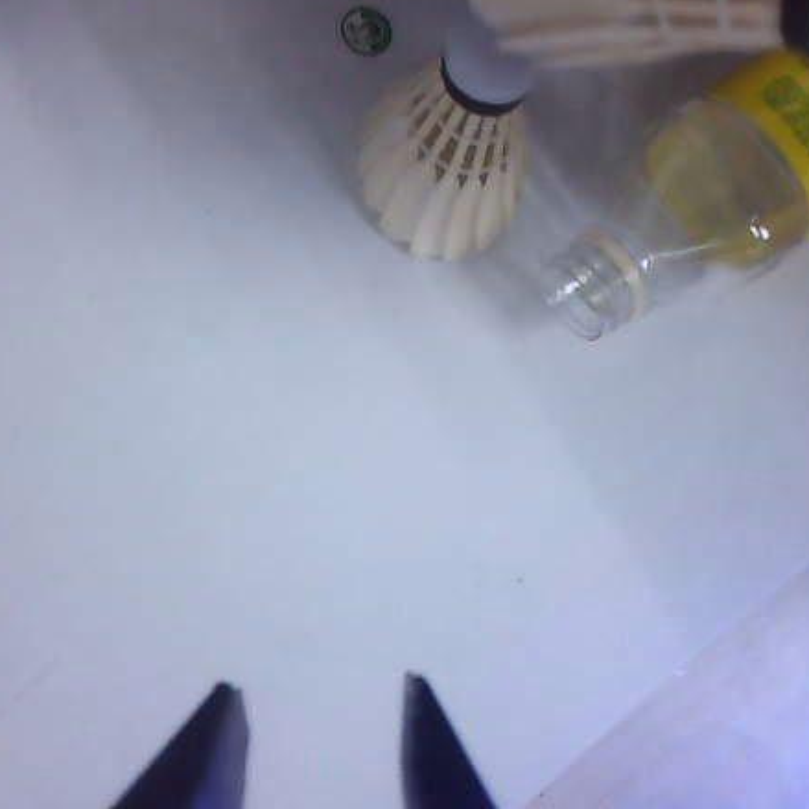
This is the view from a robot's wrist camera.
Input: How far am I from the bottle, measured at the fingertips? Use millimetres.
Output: approx. 216 mm
